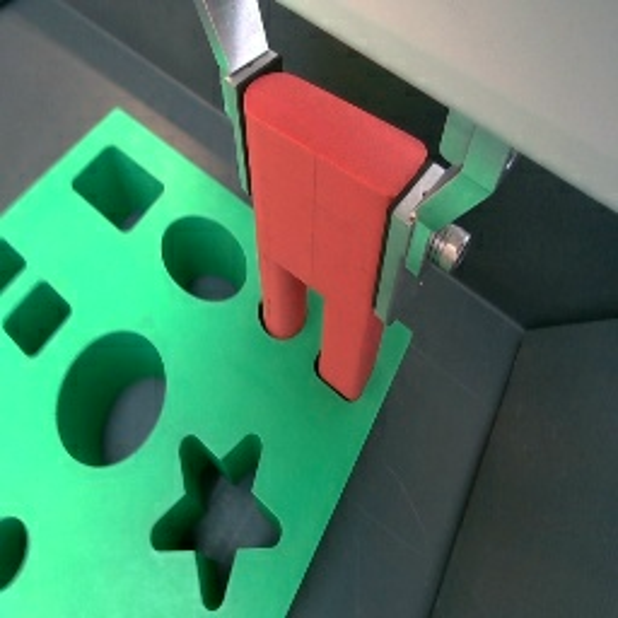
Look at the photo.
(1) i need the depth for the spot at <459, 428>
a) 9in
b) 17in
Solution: a
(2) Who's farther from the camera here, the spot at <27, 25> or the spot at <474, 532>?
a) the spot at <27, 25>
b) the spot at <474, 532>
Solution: a
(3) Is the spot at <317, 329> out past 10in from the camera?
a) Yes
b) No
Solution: b
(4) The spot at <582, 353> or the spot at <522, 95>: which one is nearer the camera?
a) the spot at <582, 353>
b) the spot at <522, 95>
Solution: b
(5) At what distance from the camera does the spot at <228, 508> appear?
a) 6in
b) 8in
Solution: b
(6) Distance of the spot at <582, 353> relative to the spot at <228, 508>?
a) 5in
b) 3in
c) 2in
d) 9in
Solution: d
